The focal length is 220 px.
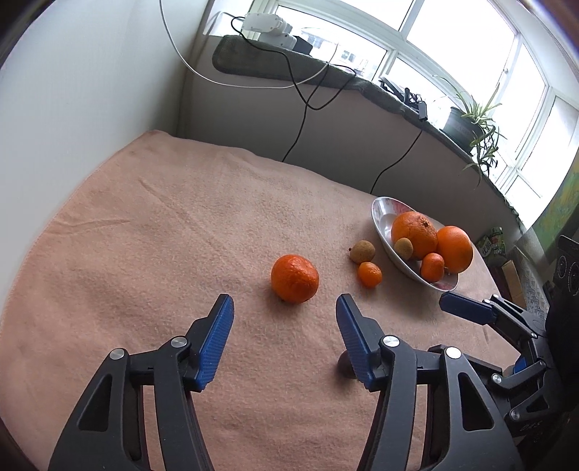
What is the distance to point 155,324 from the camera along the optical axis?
127 mm

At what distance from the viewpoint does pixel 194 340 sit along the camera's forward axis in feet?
0.252

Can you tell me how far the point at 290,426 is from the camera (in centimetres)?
10.9

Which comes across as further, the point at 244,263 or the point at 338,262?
the point at 338,262

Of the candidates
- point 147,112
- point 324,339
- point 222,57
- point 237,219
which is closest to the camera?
point 324,339

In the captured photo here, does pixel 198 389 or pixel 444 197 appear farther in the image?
pixel 444 197

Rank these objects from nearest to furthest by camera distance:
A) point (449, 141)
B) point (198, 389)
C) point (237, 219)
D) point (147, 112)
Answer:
point (198, 389) → point (237, 219) → point (147, 112) → point (449, 141)

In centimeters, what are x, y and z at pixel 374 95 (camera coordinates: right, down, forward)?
(19.4, -31.4, 37.8)

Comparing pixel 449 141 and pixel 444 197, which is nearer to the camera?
pixel 449 141

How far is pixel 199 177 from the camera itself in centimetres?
25.5

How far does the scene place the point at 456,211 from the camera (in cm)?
60.3

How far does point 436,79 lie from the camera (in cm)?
81.5

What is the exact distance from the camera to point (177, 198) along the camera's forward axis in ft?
0.719

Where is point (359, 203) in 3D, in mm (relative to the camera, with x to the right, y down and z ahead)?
(123, -60, 348)

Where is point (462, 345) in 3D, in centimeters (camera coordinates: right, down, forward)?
(23.9, 14.1, 20.2)

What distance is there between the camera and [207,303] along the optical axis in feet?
0.511

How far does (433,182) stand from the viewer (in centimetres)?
53.0

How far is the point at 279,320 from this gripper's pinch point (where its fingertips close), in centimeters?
4.5

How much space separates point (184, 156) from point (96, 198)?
5.54 inches

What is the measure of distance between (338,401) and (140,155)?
357 mm

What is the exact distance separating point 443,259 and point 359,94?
369mm

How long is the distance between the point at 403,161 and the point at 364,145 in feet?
0.403

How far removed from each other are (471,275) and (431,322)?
25.8cm

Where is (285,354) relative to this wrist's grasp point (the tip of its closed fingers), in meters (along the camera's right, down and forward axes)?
(0.001, 0.049, 0.017)

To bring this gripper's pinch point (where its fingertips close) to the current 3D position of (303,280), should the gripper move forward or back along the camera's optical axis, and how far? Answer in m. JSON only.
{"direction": "forward", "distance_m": 0.036}

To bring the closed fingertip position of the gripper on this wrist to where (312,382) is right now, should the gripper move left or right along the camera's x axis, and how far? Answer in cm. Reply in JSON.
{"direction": "right", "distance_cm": 2.0}

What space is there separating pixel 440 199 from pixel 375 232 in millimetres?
466
